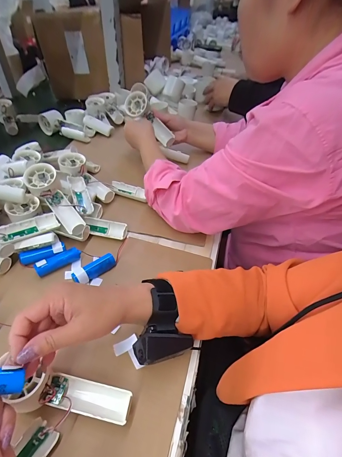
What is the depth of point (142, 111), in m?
0.597
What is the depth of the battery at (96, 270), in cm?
42.1
